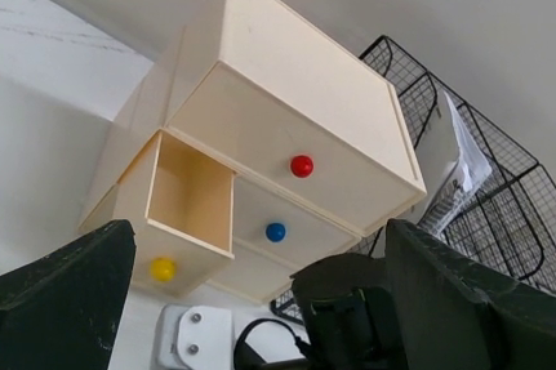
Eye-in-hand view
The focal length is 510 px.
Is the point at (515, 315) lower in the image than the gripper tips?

Yes

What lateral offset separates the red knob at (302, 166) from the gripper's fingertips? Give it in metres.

Right 0.029 m

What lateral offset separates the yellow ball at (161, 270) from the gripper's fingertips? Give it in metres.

Left 0.077 m

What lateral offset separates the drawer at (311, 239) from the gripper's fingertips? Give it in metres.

Right 0.042 m

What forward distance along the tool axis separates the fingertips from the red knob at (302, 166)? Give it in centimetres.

18.8 cm

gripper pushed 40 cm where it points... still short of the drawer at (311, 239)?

No

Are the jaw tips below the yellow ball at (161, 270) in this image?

No

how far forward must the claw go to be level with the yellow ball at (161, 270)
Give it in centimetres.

9.7 cm

